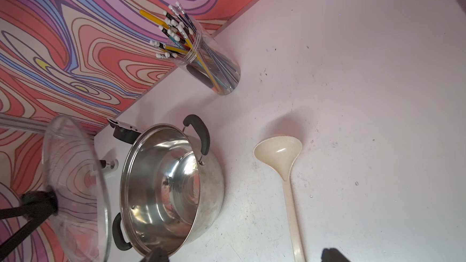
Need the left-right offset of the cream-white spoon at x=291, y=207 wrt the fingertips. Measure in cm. right 8.4 cm
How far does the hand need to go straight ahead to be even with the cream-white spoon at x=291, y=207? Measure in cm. 21.1 cm
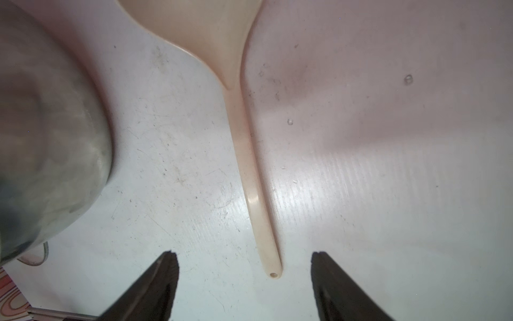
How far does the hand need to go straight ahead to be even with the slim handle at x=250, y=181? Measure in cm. 8.1 cm
